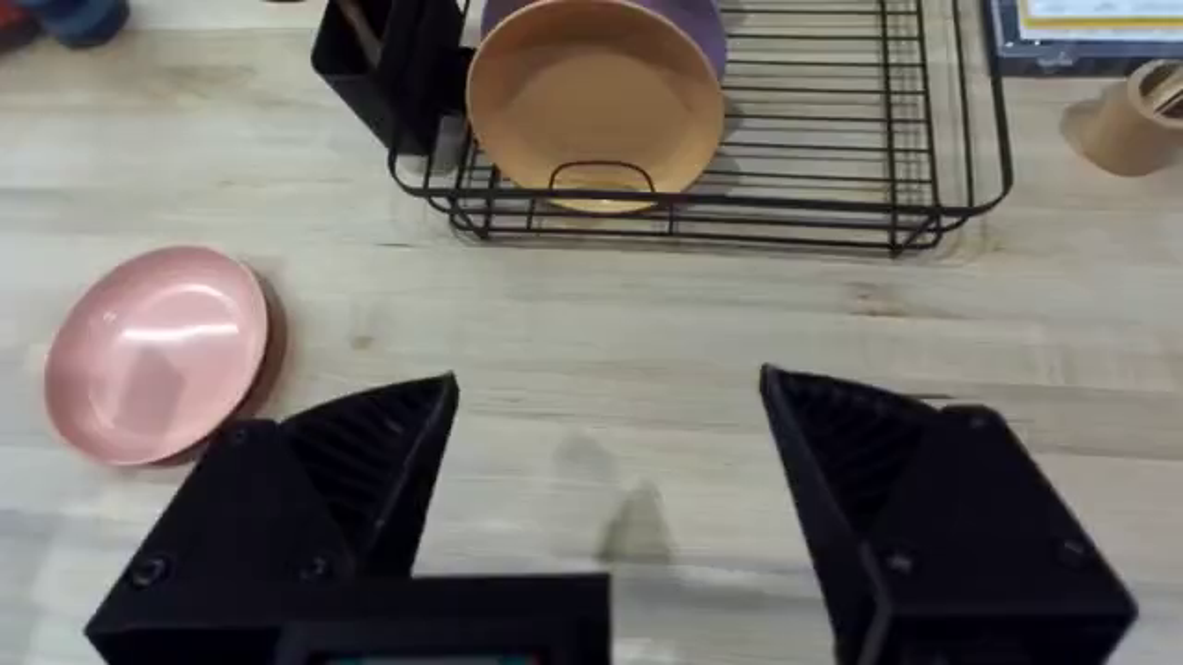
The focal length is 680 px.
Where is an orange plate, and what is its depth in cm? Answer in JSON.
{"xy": [594, 84], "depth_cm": 46.3}
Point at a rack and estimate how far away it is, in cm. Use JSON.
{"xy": [860, 165], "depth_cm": 53.2}
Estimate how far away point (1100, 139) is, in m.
0.499
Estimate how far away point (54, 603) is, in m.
0.479
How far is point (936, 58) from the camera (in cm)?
56.0
